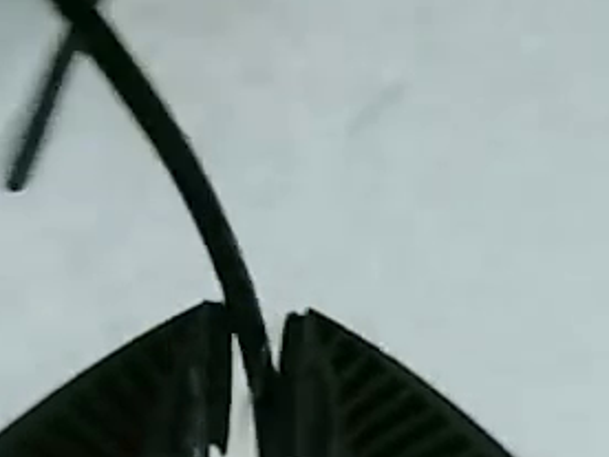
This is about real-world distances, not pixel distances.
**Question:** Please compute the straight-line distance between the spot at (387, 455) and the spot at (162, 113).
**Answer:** 9.4 centimeters

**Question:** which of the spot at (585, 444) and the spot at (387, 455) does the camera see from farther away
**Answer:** The spot at (585, 444)

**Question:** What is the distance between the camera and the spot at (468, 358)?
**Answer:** 24.6 centimeters

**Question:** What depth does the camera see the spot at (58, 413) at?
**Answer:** 10.7 centimeters

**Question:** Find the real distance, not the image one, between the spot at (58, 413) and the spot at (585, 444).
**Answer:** 20.8 centimeters

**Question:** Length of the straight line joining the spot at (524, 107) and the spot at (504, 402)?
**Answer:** 8.2 centimeters

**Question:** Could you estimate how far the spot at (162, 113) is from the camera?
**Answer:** 17.9 centimeters

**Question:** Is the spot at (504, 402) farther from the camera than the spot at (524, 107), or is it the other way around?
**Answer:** The spot at (504, 402)

